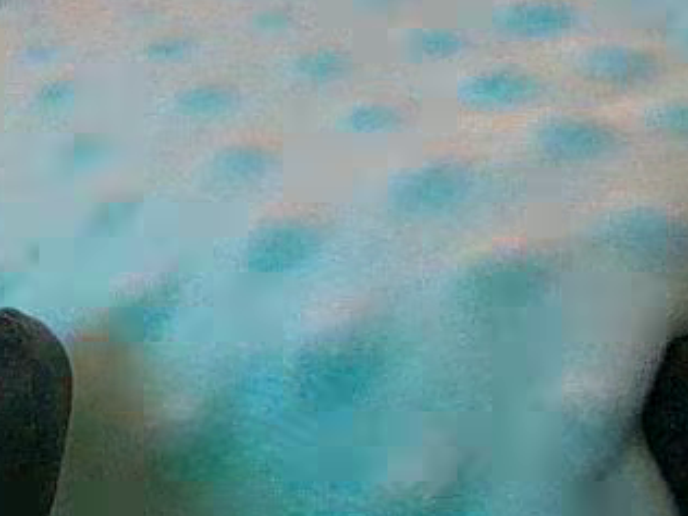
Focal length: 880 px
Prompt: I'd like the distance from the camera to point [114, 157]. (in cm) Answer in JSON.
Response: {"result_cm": 13.5}

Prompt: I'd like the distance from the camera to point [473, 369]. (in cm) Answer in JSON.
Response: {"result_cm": 9.3}

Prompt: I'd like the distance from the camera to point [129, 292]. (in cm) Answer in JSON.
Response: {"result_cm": 11.2}

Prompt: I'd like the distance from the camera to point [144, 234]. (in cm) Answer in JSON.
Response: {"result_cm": 11.9}

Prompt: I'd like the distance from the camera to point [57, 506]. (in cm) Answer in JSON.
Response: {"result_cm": 10.1}

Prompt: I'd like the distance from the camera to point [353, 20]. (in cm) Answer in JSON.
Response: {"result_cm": 16.5}

